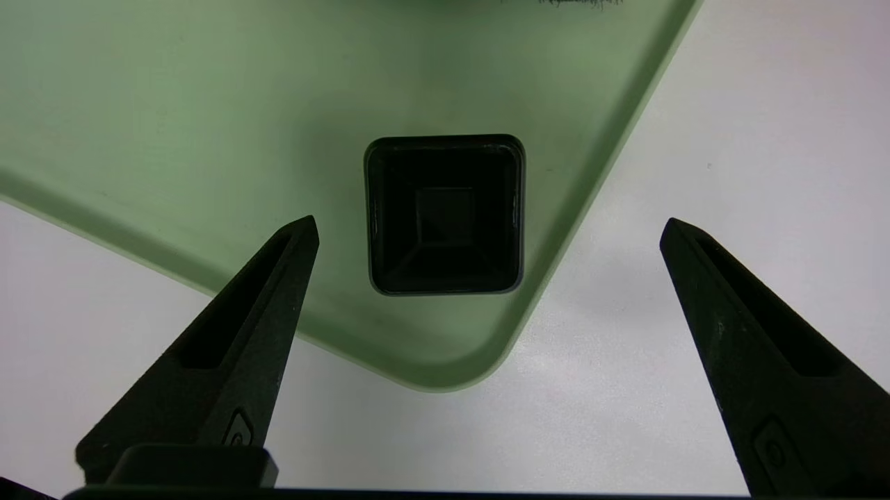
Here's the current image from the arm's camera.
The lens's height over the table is 194 mm.
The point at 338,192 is 0 mm above the table.
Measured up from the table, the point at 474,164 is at 79 mm.
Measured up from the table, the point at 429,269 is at 78 mm.
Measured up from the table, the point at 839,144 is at 0 mm.
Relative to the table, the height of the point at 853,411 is 133 mm.
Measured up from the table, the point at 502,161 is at 80 mm.
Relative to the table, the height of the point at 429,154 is 80 mm.
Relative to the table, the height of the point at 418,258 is 78 mm.
